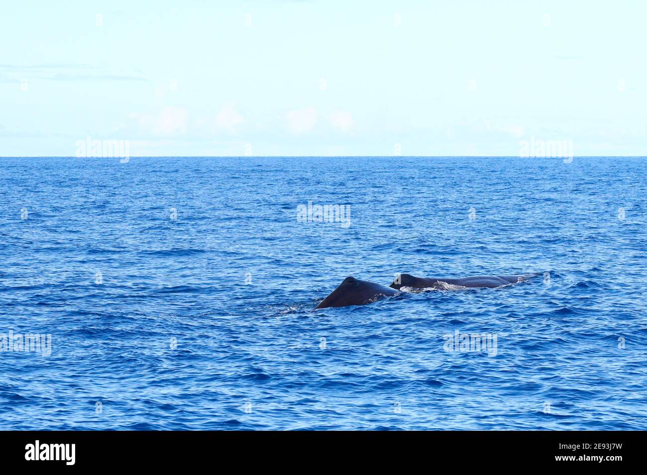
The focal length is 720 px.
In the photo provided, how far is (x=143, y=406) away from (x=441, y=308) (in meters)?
15.7

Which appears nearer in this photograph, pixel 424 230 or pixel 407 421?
pixel 407 421

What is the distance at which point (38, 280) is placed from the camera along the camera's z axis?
1475 inches

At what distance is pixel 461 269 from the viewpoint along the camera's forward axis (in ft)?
138

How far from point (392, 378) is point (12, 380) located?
10863 mm

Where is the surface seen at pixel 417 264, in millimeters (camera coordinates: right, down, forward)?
(5719, 1654, 43938)

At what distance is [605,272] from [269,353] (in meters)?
24.0

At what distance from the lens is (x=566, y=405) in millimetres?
18250

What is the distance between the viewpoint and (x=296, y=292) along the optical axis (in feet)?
114

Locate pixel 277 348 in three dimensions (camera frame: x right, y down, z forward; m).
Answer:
(-1.54, 3.71, 24.05)

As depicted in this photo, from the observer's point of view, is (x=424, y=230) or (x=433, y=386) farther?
(x=424, y=230)

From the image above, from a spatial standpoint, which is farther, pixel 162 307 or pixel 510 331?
pixel 162 307

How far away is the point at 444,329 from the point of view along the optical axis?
26.9 meters

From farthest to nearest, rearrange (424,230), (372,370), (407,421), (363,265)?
(424,230) > (363,265) > (372,370) > (407,421)

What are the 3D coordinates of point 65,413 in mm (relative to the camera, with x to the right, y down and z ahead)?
(-6282, 4303, 17578)

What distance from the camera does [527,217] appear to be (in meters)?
75.6

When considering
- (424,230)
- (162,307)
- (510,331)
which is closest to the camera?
(510,331)

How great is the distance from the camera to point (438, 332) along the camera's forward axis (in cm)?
2647

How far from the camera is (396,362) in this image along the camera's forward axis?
2252cm

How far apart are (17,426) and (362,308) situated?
16290 millimetres

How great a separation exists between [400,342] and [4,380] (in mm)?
12635

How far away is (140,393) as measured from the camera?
63.2 feet

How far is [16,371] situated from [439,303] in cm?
1748
